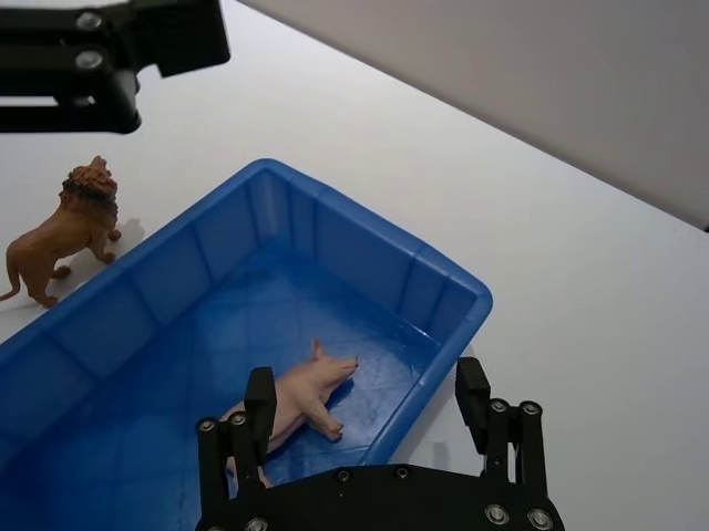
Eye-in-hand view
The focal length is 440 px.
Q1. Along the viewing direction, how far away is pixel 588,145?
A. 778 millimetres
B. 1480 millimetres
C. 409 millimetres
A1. C

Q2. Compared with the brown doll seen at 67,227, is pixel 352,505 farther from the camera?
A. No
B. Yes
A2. A

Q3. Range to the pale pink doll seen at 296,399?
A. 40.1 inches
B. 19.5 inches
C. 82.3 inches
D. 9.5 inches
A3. D

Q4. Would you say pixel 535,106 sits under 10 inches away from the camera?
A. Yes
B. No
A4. B

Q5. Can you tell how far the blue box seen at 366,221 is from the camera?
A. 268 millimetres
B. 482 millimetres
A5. A

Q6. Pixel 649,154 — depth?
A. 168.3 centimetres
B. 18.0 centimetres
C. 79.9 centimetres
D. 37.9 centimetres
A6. D

